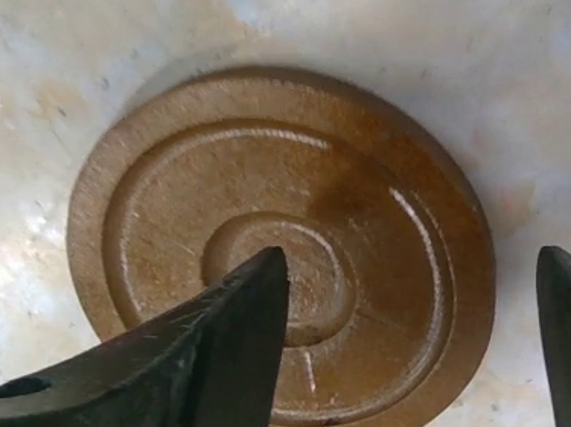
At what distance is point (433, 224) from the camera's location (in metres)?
0.151

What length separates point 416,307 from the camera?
0.537 ft

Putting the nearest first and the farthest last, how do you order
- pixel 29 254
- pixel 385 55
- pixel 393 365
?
pixel 385 55, pixel 393 365, pixel 29 254

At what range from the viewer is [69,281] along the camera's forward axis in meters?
0.205

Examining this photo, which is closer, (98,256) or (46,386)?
(46,386)

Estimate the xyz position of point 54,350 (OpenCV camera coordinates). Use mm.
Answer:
(-67, 41, 220)

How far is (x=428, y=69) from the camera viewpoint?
14.4 cm

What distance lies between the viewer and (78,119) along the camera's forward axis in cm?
17.9

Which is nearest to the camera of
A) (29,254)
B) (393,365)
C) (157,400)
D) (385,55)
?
(157,400)

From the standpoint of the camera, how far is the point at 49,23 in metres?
0.169

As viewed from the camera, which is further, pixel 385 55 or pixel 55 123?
pixel 55 123

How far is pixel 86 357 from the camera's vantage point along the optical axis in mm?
93

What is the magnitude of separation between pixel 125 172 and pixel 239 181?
0.028 meters

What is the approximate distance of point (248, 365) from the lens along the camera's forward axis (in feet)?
0.398

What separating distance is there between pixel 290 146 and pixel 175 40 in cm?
3.7

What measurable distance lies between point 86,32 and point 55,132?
0.029 meters

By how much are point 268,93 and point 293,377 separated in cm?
8.1

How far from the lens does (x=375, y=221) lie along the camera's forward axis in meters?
0.156

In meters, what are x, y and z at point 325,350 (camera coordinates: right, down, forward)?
(0.011, 0.036, 0.179)

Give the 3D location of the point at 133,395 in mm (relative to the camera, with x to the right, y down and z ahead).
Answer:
(-16, 19, 77)

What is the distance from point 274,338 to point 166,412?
57mm

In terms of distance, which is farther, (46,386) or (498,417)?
(498,417)

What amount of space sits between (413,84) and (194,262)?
73 millimetres
